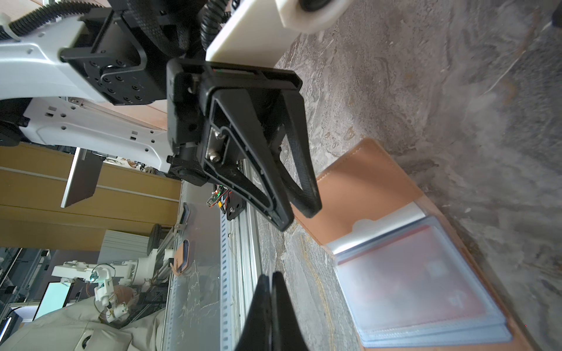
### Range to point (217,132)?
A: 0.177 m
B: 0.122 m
B

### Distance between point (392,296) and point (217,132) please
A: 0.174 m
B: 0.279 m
A

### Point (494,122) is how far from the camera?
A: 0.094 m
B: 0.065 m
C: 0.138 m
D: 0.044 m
C

